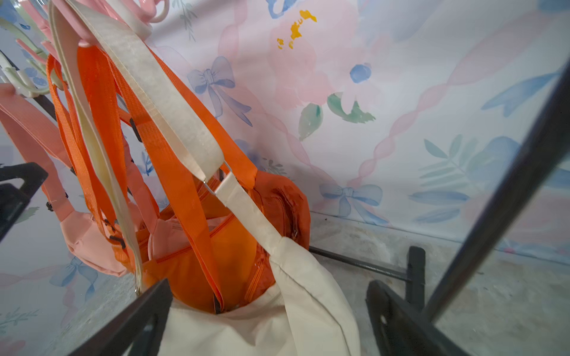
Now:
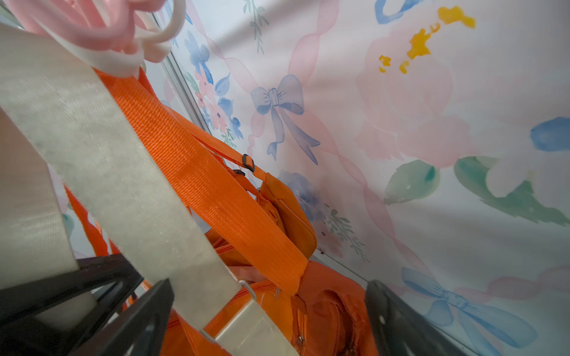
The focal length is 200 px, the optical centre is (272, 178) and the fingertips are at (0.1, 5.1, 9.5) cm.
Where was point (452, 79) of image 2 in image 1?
[314, 50]
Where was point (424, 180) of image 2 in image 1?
[316, 116]
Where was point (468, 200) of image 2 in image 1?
[337, 121]
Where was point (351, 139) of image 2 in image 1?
[271, 99]
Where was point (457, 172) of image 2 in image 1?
[329, 105]
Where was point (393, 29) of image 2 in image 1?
[280, 22]
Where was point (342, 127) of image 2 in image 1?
[264, 91]
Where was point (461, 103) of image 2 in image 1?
[321, 64]
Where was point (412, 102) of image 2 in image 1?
[299, 66]
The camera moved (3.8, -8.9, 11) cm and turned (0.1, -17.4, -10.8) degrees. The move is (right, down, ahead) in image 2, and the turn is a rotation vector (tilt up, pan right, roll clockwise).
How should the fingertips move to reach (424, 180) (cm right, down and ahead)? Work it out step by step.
Same point in image 1: (316, 116)
Lens distortion: small, but non-square pixels can throw off triangulation
Depth ≈ 24.4 cm
Right of the camera ≈ 18.7 cm
Down from the camera ≈ 0.3 cm
Offset = (right, down, depth) − fingertips = (18.7, 0.3, 24.4) − (0.1, 5.1, 9.5) = (18.6, -4.8, 14.9) cm
Between the fingers? no
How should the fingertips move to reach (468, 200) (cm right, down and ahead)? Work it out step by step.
Same point in image 1: (337, 121)
Lens distortion: small, but non-square pixels can throw off triangulation
Depth ≈ 21.9 cm
Right of the camera ≈ 21.6 cm
Down from the camera ≈ 2.3 cm
Offset = (right, down, depth) − fingertips = (21.6, 2.3, 21.9) − (0.1, 5.1, 9.5) = (21.5, -2.8, 12.4) cm
Between the fingers? no
